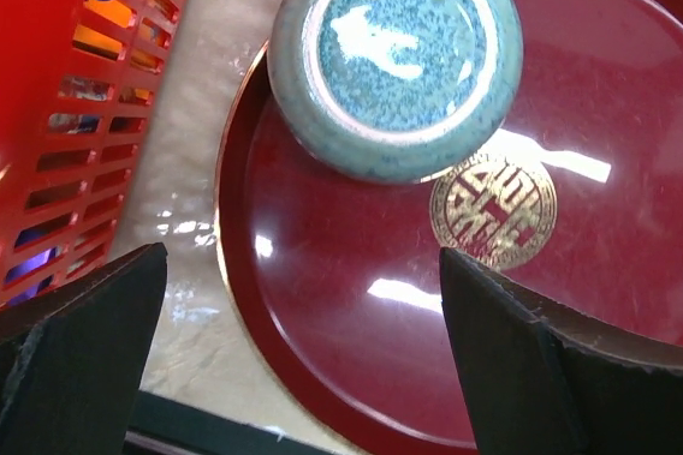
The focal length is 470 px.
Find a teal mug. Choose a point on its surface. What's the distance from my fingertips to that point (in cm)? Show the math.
Where the fingertips would meet: pixel (300, 262), depth ≈ 14.8 cm
Teal mug: pixel (395, 49), depth ≈ 17.5 cm
Forward = object depth - fingertip depth = 17.5 - 14.8 = 2.7 cm
Right of the fingertips ≈ 3.4 cm
Down from the fingertips ≈ -7.5 cm
Distance = sqrt(forward^2 + right^2 + down^2) = sqrt(2.7^2 + 3.4^2 + (-7.5)^2) = 8.7 cm
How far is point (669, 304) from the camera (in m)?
0.26
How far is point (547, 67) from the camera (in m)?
0.26
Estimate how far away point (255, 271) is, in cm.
26.7
